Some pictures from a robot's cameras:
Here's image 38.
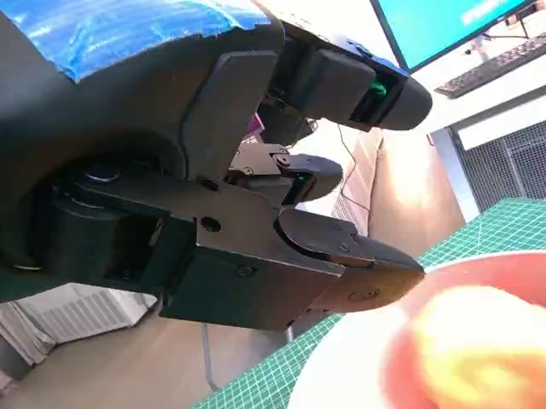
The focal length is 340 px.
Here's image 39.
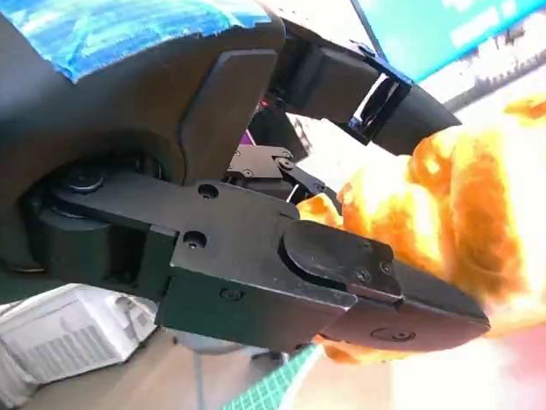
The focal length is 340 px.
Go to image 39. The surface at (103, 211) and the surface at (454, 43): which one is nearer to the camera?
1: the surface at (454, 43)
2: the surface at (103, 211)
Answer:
2
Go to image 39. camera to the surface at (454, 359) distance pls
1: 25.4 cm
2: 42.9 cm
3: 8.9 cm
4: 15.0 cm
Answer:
1
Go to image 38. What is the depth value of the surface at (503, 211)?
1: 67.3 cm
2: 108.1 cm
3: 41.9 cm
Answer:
3
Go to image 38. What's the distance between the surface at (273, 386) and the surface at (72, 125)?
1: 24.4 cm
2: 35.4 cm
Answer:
2
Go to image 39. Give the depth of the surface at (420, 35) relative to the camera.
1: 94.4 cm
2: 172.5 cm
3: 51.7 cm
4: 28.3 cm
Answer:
1
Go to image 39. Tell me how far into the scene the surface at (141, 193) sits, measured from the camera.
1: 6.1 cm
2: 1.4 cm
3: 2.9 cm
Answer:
1
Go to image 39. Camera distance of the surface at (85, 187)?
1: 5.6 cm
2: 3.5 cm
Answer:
1
